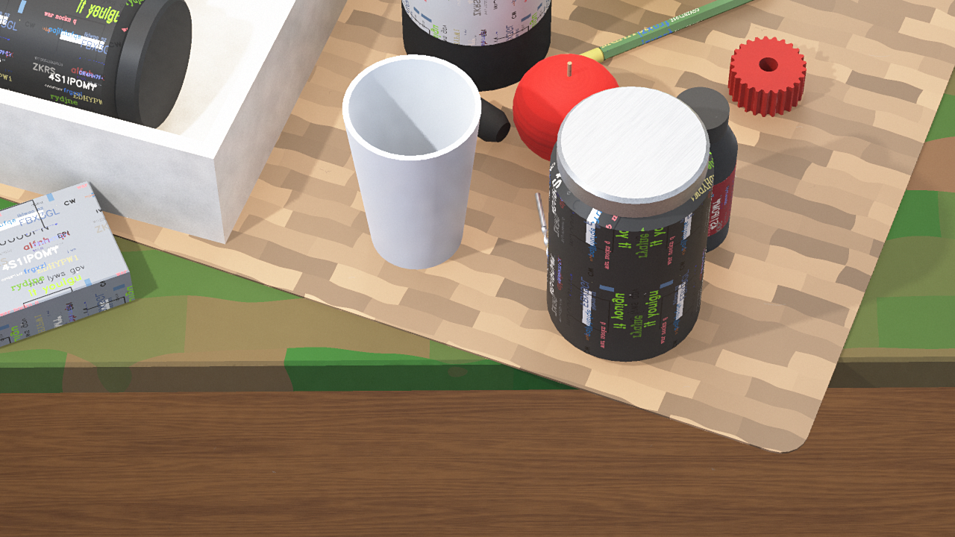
- the cup at (413, 124) depth estimate: 1.4 m
- nearer the camera, the jar at (628, 223) or the point at (839, 514): The jar at (628, 223)
- the point at (222, 102) depth (from camera): 1.5 m
- farther one between the gear at (767, 76) and the point at (92, 395): The point at (92, 395)
